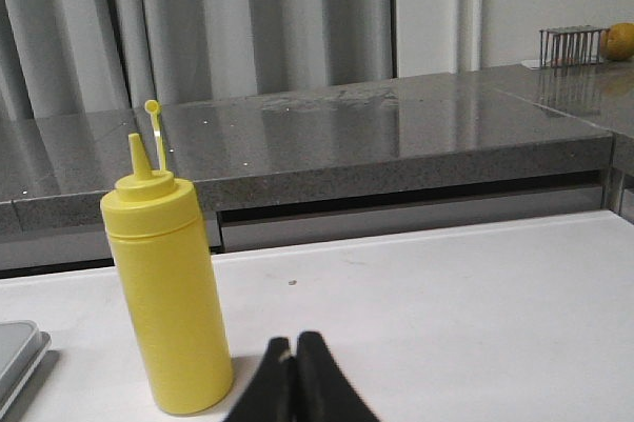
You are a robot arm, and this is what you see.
How far away does the bottle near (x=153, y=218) sit from the point where this was shot, in centimeters? Round it.
31
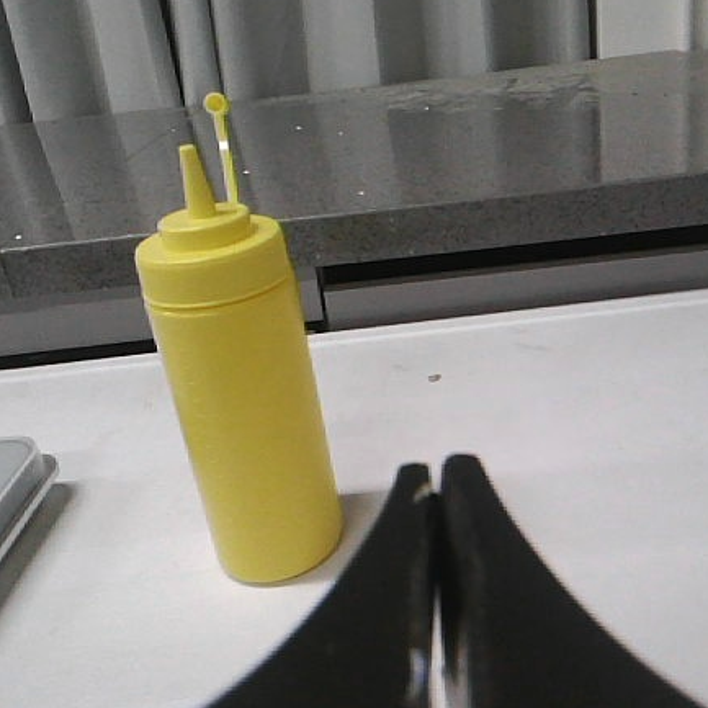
How far away does the bottle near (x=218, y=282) sit from the point where this was shot, in centimeters? Round it.
31
